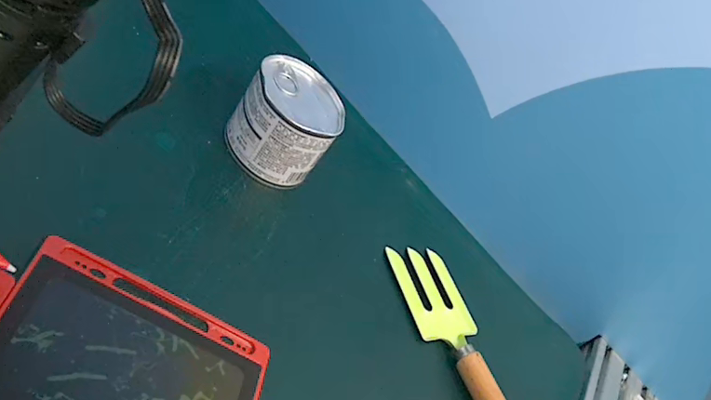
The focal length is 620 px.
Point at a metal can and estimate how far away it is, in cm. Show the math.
Location: (286, 126)
Endpoints: (255, 176), (316, 71)
Size in pixels = sqrt((316 - 255)^2 + (176 - 71)^2) = 121 px
Real size: about 8.9 cm
Distance from the camera = focal length * real size / size in pixels = 620 * 8.9 / 121 = 45.6 cm
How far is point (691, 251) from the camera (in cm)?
60.1
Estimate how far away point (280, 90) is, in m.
0.446
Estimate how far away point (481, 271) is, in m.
0.600
